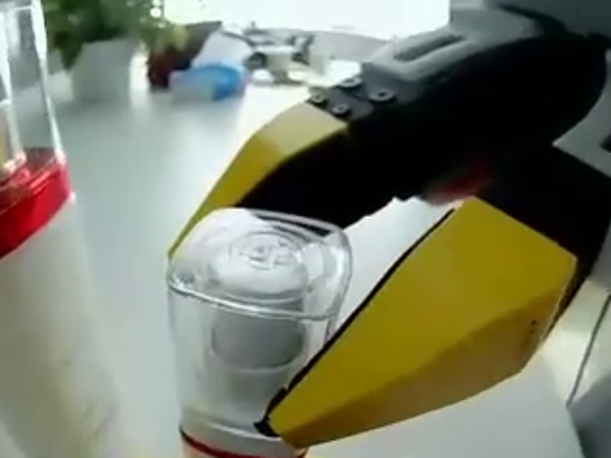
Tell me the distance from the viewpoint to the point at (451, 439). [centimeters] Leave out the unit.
16.8
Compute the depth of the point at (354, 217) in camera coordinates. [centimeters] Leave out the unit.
9.4
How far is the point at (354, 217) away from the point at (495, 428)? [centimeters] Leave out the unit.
15.5
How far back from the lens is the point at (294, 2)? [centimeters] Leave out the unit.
187.0
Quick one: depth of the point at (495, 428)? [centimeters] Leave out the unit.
17.5
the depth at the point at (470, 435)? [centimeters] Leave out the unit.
17.0
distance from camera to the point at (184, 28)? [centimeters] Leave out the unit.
82.3
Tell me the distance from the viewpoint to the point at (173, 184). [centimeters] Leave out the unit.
37.8
